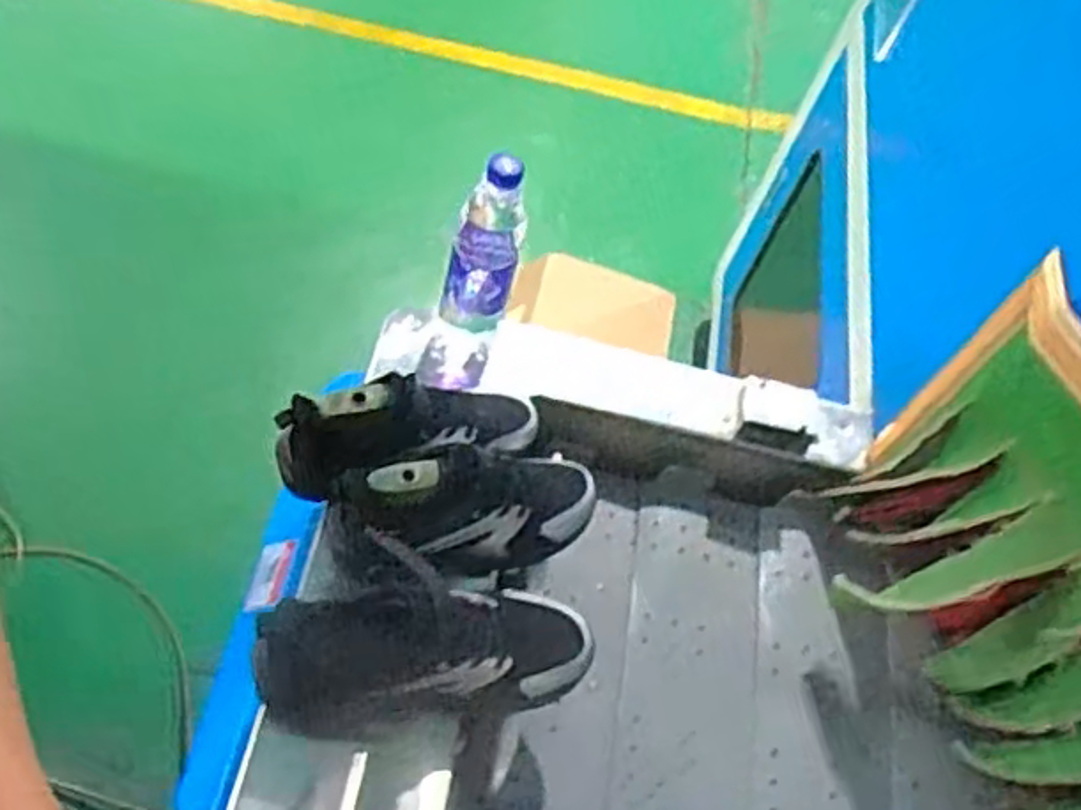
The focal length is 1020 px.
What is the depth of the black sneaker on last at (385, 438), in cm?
93.7
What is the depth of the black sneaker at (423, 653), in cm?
83.7
